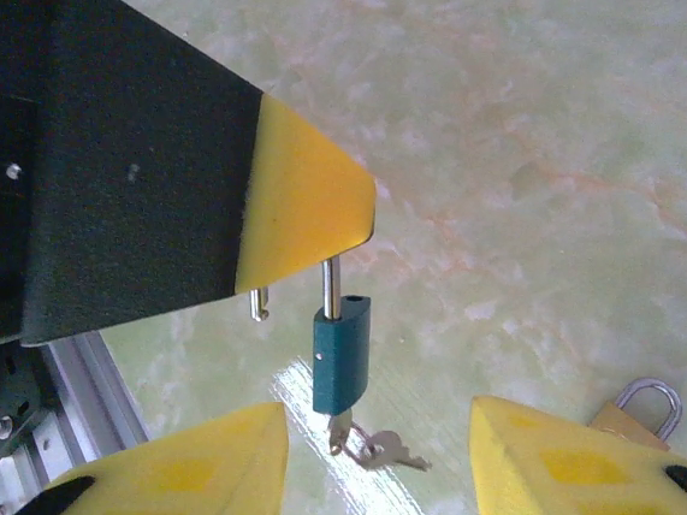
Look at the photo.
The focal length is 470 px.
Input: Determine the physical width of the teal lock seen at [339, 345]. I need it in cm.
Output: 1.4
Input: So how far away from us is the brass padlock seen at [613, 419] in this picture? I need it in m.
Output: 0.176
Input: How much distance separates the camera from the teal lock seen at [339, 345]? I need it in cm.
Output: 11.1
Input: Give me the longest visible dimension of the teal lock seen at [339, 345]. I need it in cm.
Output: 2.8
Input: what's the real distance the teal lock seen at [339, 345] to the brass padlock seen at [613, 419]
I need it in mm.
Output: 126
